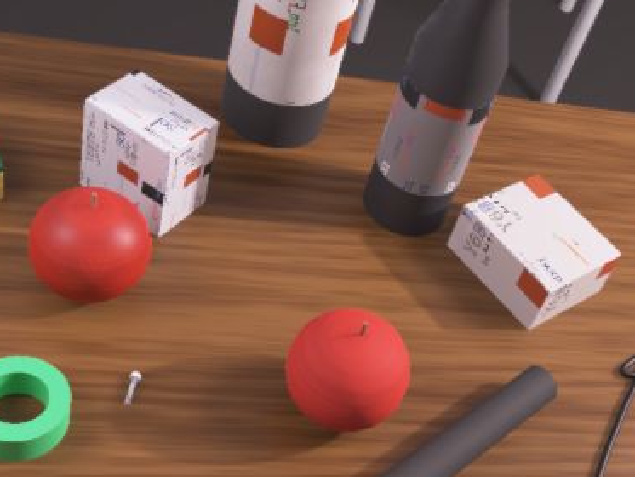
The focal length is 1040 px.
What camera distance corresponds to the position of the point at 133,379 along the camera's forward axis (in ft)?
1.938

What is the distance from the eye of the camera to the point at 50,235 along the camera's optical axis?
0.585m

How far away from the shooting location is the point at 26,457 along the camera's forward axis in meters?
0.546

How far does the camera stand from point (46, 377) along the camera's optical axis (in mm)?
562

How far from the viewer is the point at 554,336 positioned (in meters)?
0.682

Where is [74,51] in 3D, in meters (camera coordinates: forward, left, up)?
(0.777, 0.174, 0.134)

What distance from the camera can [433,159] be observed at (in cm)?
66.6

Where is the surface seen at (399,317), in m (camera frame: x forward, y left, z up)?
(0.666, -0.052, -0.051)

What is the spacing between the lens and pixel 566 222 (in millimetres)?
701

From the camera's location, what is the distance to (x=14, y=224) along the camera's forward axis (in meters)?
0.655

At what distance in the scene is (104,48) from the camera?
78.7 centimetres
